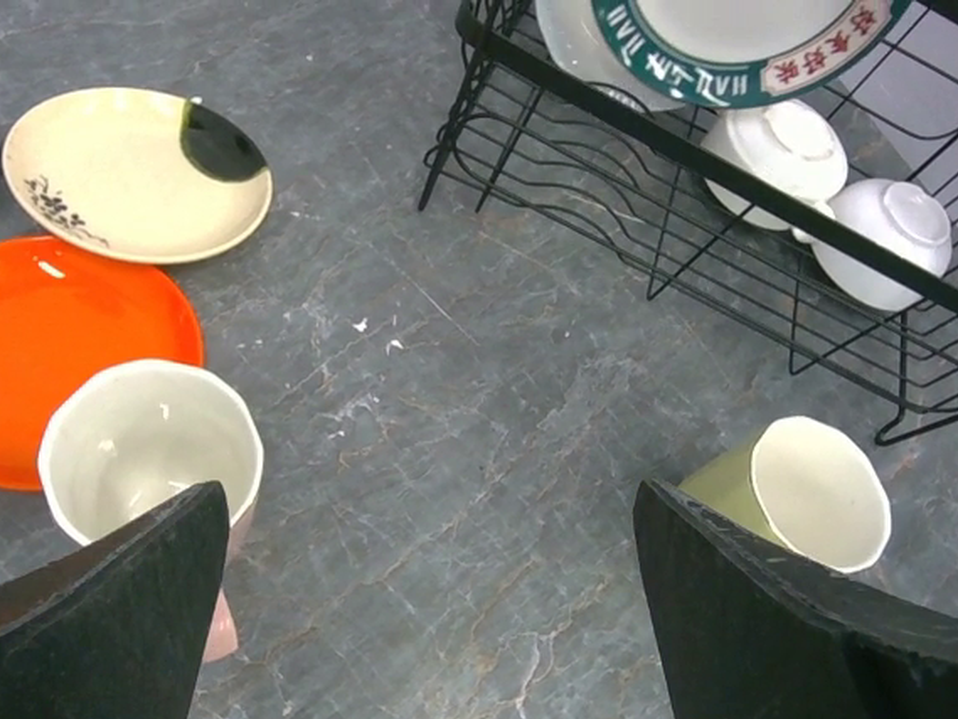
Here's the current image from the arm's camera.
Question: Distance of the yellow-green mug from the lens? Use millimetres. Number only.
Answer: 397

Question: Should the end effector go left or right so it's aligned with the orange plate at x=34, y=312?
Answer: left

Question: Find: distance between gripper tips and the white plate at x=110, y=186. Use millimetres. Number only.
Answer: 384

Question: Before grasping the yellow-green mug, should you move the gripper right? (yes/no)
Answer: yes

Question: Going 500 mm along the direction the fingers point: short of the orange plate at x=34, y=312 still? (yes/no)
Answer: no

